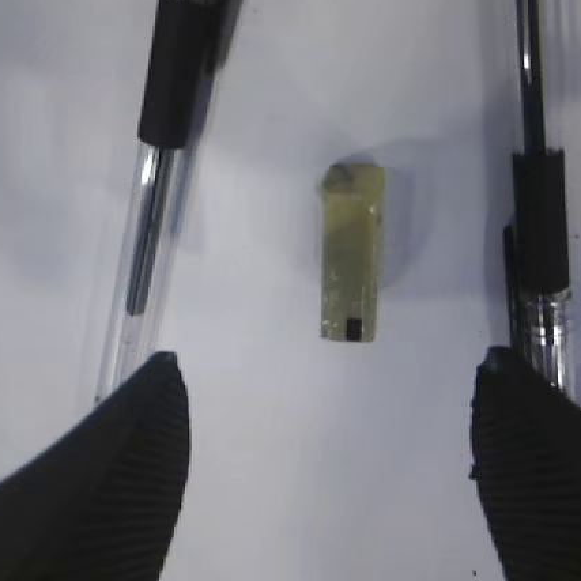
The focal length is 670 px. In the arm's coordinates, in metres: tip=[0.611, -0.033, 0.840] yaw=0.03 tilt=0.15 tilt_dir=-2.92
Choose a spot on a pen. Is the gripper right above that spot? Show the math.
Pen: at (536, 240)
Spot straight below the gripper: (335, 321)
Gap right in the picture ≈ 0.040 m
Gap up in the picture ≈ 0.013 m
Picture right, in the arm's axes = (cos(yaw), sin(yaw)) = (cos(0.03), sin(0.03)) = (1.000, 0.030)
Picture up, in the arm's axes = (-sin(yaw), cos(yaw)) = (-0.030, 1.000)
Move = gap right × picture right + gap up × picture up = 0.040 × (1.000, 0.030) + 0.013 × (-0.030, 1.000) = (0.040, 0.014) m
Target = tip + move = (0.611, -0.033) + (0.040, 0.014) = (0.651, -0.019) m
Length of the move = √(0.040² + 0.014²) = 0.042 m
Lined up (within 0.02 m)? 0.042 ≥ 0.02, so no
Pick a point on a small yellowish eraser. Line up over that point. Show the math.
Small yellowish eraser: at (351, 185)
Spot straight below the gripper: (335, 321)
Gap right in the picture ≈ 0.003 m
Gap up in the picture ≈ 0.026 m
Picture right, in the arm's axes = (cos(yaw), sin(yaw)) = (cos(0.03), sin(0.03)) = (1.000, 0.030)
Picture up, in the arm's axes = (-sin(yaw), cos(yaw)) = (-0.030, 1.000)
Move = gap right × picture right + gap up × picture up = 0.003 × (1.000, 0.030) + 0.026 × (-0.030, 1.000) = (0.002, 0.026) m
Target = tip + move = (0.611, -0.033) + (0.002, 0.026) = (0.613, -0.007) m
Length of the move = √(0.002² + 0.026²) = 0.026 m
Lined up already (within 0.02 m)? 0.026 ≥ 0.02, so no
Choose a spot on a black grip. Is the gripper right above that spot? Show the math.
Black grip: at (539, 173)
Spot straight below the gripper: (335, 321)
Gap right in the picture ≈ 0.040 m
Gap up in the picture ≈ 0.027 m
Picture right, in the arm's axes = (cos(yaw), sin(yaw)) = (cos(0.03), sin(0.03)) = (1.000, 0.030)
Picture up, in the arm's axes = (-sin(yaw), cos(yaw)) = (-0.030, 1.000)
Move = gap right × picture right + gap up × picture up = 0.040 × (1.000, 0.030) + 0.027 × (-0.030, 1.000) = (0.039, 0.028) m
Target = tip + move = (0.611, -0.033) + (0.039, 0.028) = (0.650, -0.005) m
Length of the move = √(0.039² + 0.028²) = 0.048 m
Lined up (within 0.02 m)? 0.048 ≥ 0.02, so no
